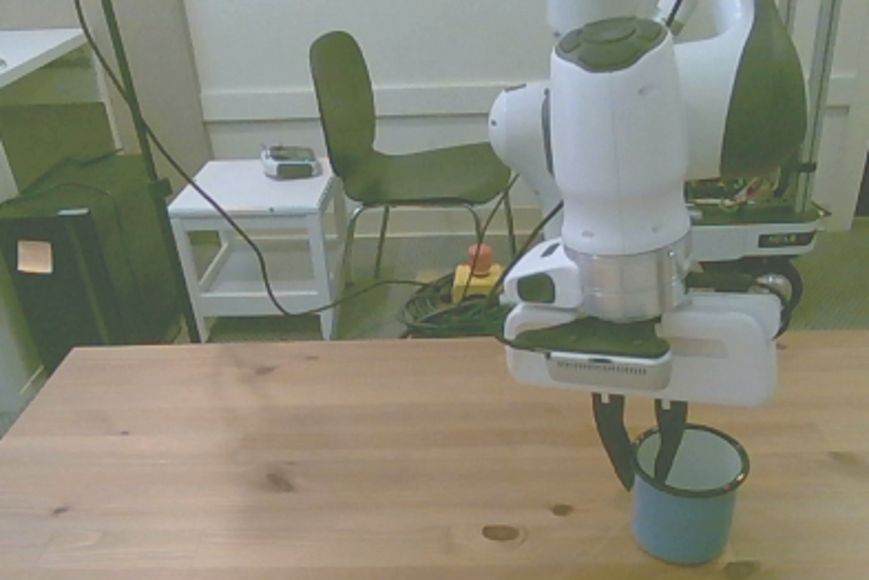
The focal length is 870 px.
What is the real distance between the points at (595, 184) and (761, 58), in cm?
15.2
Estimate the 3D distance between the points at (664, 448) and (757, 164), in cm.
21.6
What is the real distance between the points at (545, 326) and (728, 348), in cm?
13.5
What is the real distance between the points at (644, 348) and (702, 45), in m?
0.213
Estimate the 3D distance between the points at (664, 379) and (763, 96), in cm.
20.0
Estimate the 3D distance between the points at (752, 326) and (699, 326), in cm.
3.5
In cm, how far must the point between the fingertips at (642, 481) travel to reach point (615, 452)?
3.9
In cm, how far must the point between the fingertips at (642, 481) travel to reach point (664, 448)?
5.1
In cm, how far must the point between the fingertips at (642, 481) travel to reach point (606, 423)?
6.5
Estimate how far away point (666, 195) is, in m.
0.549
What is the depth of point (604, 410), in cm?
67.3
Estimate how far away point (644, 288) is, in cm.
57.2
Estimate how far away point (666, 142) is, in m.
0.529
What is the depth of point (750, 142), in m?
0.587
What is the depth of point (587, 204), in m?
0.554
